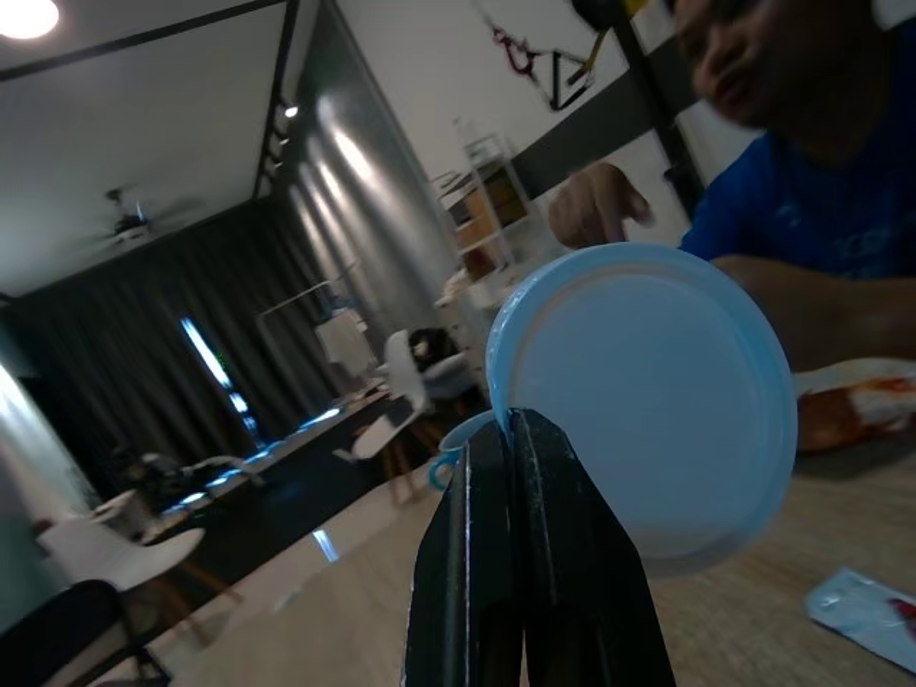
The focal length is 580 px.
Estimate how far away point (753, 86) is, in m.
0.529
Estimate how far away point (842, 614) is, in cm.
26.4
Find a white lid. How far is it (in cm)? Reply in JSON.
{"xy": [627, 342], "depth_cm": 13.4}
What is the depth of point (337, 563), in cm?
62.4
